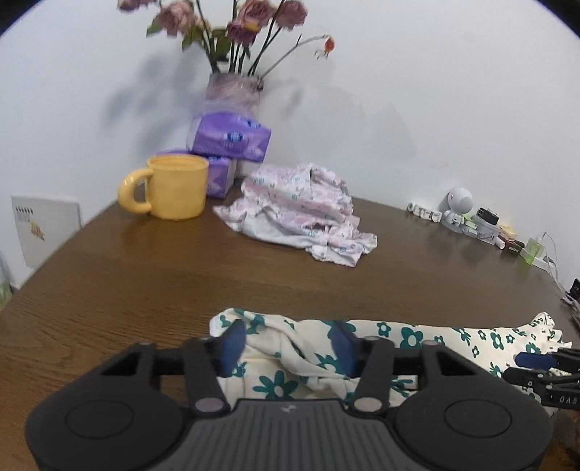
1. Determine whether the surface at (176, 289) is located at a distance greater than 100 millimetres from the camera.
yep
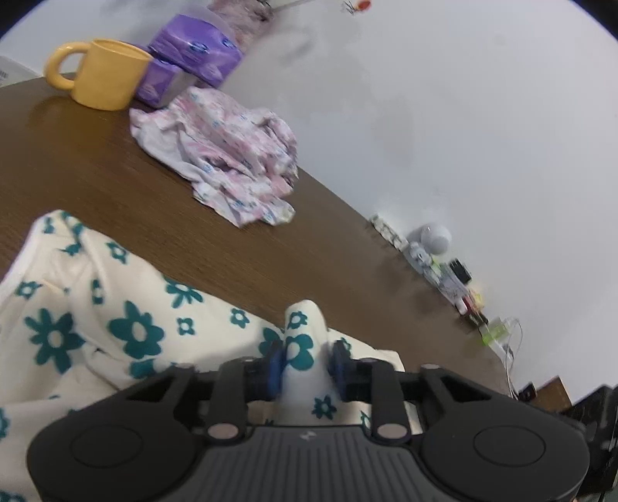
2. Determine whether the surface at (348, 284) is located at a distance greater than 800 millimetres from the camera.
nope
